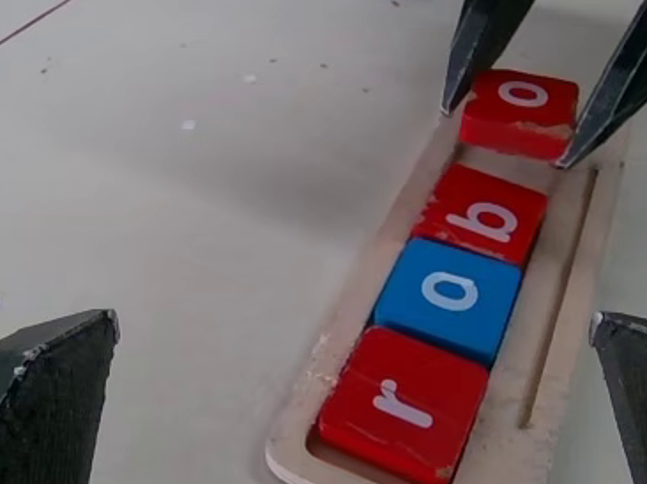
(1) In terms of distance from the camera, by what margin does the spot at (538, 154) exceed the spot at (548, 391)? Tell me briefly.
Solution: Just about 3.6 cm.
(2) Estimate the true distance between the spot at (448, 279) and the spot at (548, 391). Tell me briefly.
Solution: 3.7 cm or so.
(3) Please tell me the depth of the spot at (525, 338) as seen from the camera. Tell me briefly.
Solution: 17.9 cm or so.
